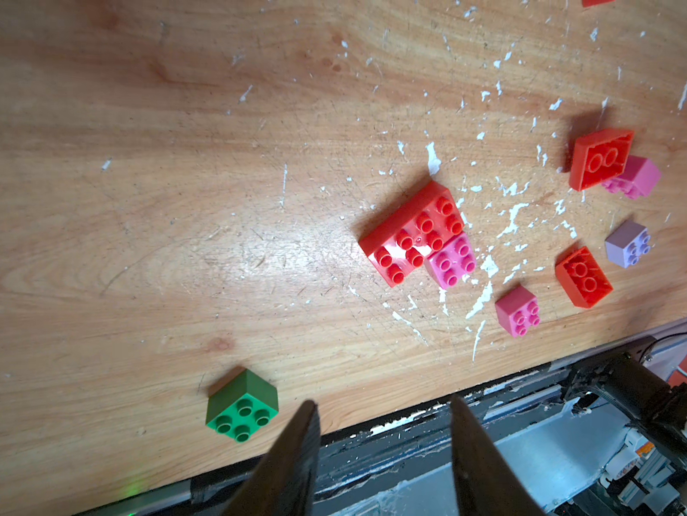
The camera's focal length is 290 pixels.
Would pushing the pink brick at (x=517, y=307) toward the small green studded plastic brick at (x=242, y=409) send it rightward in this image?
Answer:
no
If this photo were printed on thin paper, held up to a light and viewed from the back, on which side would the blue brick at (x=628, y=242) be: left or right?
Answer:
left
Scanning the picture left to right like English text, which would you reach first, the pink brick at (x=517, y=307) or the blue brick at (x=628, y=242)?
Answer:
the pink brick
